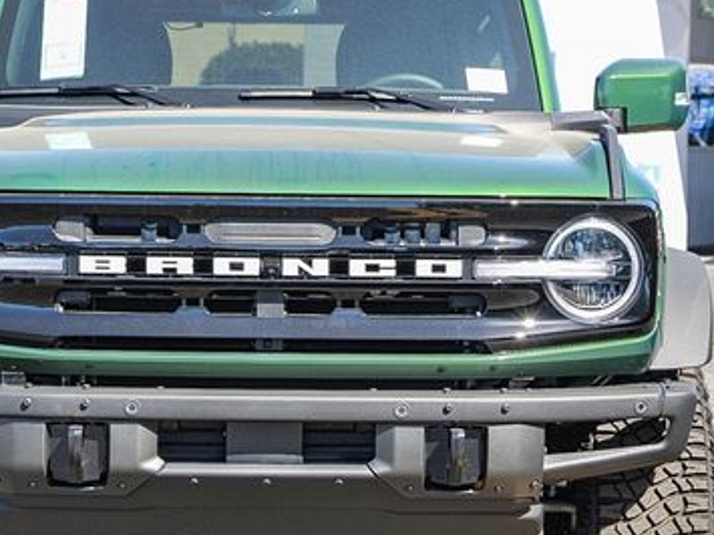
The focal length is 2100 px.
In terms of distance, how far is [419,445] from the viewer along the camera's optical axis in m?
4.47

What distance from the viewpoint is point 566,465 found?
460cm

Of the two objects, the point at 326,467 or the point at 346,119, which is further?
the point at 346,119

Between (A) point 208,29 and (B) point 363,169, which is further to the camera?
(A) point 208,29

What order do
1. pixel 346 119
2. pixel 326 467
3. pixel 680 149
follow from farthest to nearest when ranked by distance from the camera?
pixel 680 149
pixel 346 119
pixel 326 467

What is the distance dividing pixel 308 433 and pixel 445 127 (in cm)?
116

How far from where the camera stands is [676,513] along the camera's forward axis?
16.3 feet

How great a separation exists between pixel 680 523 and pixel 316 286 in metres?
1.10

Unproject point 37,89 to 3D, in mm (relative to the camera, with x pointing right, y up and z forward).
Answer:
(-915, 510, 5990)

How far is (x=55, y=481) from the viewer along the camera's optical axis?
449 cm

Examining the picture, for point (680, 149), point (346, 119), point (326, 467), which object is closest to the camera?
point (326, 467)

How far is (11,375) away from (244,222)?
2.00ft

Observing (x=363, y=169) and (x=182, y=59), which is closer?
(x=363, y=169)

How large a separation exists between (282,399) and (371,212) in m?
0.47

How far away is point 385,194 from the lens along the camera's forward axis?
4639 mm

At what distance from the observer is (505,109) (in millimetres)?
5994

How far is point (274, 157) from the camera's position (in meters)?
4.80

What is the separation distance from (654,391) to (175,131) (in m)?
1.34

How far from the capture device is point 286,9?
6224 mm

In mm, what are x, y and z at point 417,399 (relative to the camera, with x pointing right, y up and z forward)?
(128, -279, 4463)

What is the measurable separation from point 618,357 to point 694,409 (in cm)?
23

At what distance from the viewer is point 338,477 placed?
447cm

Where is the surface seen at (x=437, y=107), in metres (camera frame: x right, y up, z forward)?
(0.22, 0.45, 5.89)
